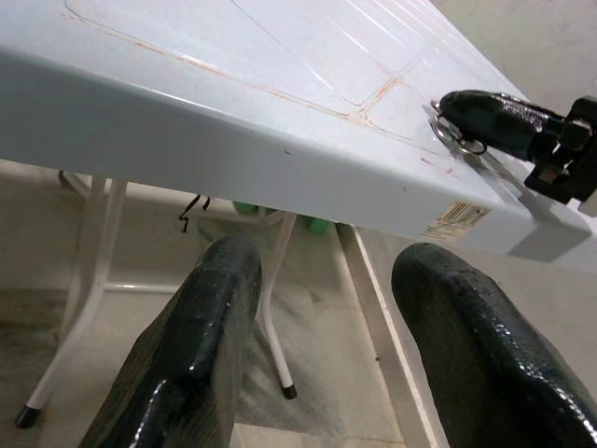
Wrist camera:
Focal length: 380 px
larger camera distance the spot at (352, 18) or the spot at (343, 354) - the spot at (343, 354)
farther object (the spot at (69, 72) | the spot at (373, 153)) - the spot at (373, 153)
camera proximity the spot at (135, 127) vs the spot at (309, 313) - the spot at (135, 127)
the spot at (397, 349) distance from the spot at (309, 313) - 248 millimeters
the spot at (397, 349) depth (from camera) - 969 millimeters
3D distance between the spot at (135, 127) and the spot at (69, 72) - 25 millimeters
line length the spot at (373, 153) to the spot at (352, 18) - 229 millimeters
